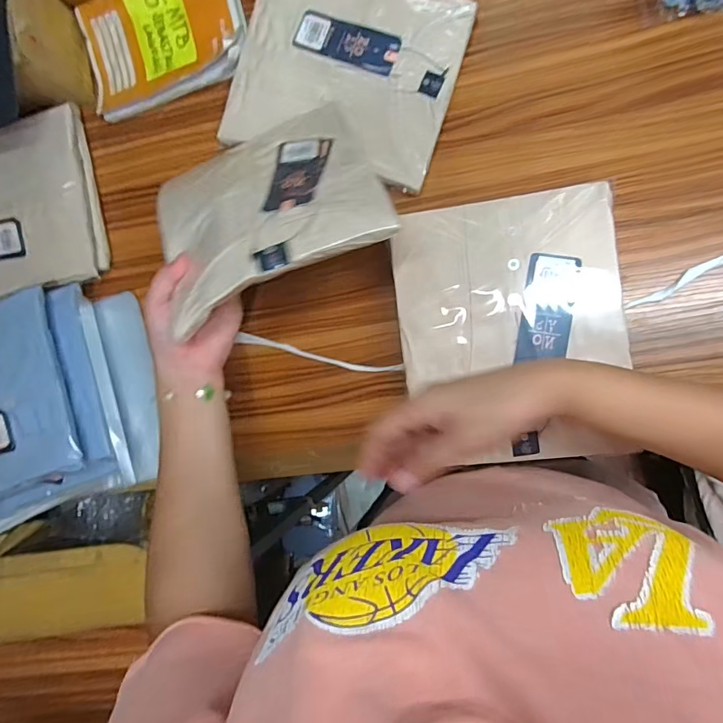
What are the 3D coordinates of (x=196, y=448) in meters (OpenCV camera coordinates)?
(-0.136, 0.073, 0.414)

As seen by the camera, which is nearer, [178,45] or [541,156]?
[541,156]

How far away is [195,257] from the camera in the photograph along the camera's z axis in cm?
41.5

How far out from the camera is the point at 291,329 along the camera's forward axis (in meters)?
0.572

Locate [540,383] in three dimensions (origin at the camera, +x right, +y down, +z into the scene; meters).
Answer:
(0.114, 0.014, 0.284)

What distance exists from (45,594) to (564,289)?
0.715 metres

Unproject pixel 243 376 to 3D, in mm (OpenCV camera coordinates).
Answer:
(-133, 17, 566)

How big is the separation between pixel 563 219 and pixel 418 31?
0.273m

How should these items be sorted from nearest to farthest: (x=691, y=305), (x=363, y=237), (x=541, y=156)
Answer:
(x=363, y=237) → (x=691, y=305) → (x=541, y=156)

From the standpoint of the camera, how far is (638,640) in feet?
0.584

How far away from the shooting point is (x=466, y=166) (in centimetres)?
51.7

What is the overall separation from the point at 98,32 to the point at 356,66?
0.346 meters

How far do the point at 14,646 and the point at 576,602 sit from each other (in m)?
0.776

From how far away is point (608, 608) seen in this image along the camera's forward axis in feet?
0.628

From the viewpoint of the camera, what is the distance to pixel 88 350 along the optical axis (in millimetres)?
580

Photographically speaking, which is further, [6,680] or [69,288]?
[6,680]

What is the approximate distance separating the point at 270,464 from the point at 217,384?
6.63 inches

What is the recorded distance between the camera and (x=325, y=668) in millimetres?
195

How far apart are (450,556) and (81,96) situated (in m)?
0.707

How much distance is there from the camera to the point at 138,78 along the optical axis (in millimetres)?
613

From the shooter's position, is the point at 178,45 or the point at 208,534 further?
the point at 178,45

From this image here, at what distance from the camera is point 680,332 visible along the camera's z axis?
442mm

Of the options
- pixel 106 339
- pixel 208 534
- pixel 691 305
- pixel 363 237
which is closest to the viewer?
pixel 363 237
